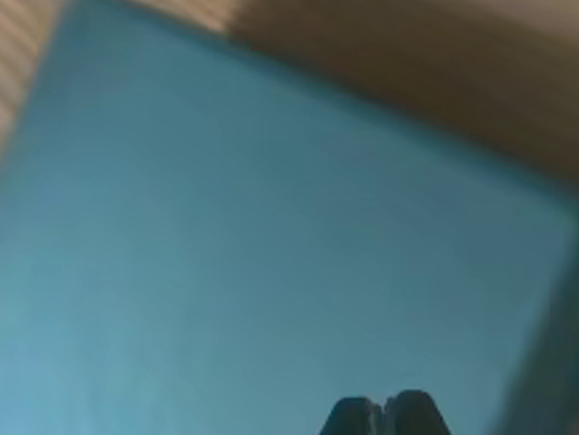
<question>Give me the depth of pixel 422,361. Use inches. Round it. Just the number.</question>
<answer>9</answer>
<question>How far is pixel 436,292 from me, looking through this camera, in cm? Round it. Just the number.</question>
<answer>22</answer>
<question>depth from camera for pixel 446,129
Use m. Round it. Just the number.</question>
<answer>0.31</answer>
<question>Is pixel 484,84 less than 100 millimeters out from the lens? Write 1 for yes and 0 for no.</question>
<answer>0</answer>
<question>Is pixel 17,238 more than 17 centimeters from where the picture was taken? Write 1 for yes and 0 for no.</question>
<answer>1</answer>
